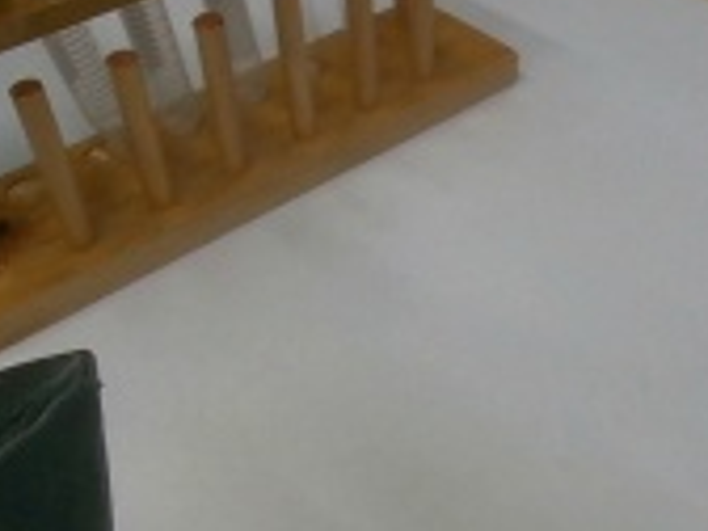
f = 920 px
[request] At what distance from the camera does point column 457, row 444 appear? Give it in centimetres.
[reply] Approximately 26.2 centimeters.
[request] What's the camera's distance to point column 406, row 31? Give it in centimetres.
[reply] The camera is 37.5 centimeters from point column 406, row 31.
[request] What distance is point column 541, row 200 from the camera at? Give it in centimetres.
[reply] That's 34.1 centimeters.
[request] If I'm looking through this camera, how far away is point column 153, row 14? Give it in centimetres.
[reply] 32.7 centimeters, roughly.
[request] Quick one: point column 23, row 271 nearer the lens than point column 469, row 52? Answer yes or no.
[reply] yes
[request] Estimate, in the real 3D scene, the distance from point column 153, row 14 to point column 23, row 271. Give it in centimetres.
[reply] Approximately 9.7 centimeters.
